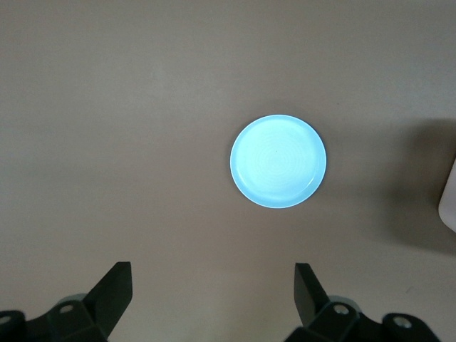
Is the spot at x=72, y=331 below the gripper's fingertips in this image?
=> yes
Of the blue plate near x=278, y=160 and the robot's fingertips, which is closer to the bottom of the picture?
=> the robot's fingertips
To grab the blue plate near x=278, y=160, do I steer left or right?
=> right
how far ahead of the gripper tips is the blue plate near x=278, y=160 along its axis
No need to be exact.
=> 0.40 m
